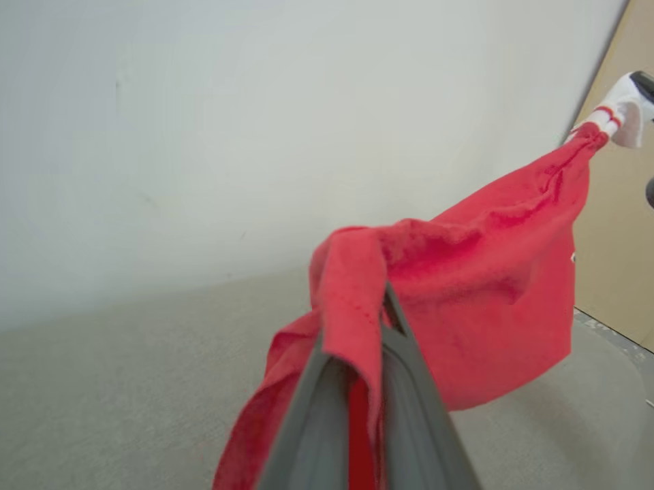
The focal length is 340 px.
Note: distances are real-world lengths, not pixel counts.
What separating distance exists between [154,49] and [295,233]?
394mm

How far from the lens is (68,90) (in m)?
0.428

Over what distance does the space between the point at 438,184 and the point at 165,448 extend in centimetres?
79.3

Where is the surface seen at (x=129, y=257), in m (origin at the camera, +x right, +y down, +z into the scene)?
(-0.319, 0.020, 0.566)

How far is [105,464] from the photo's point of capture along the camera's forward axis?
0.895ft

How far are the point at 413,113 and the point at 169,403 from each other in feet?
2.212

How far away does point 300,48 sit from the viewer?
535 millimetres

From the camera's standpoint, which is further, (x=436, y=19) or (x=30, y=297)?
(x=436, y=19)

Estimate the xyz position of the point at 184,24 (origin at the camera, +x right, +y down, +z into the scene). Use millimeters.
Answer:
(-192, -296, 448)

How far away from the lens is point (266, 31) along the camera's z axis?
0.500m

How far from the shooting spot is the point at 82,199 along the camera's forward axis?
494mm

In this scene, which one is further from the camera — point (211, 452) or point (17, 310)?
point (17, 310)

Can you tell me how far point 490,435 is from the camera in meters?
0.350

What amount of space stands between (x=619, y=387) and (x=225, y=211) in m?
0.687

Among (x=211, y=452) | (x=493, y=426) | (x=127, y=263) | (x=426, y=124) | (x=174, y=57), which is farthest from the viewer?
(x=426, y=124)

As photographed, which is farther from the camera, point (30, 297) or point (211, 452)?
point (30, 297)

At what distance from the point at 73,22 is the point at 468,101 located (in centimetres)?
75.2

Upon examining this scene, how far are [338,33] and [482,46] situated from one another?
14.82 inches

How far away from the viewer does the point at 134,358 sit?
0.370 meters

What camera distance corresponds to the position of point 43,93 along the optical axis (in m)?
0.417

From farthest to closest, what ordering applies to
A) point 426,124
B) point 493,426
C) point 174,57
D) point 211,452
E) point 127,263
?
1. point 426,124
2. point 127,263
3. point 174,57
4. point 493,426
5. point 211,452

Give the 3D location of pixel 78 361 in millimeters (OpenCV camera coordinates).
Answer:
(-255, 120, 360)

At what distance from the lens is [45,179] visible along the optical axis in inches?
18.16
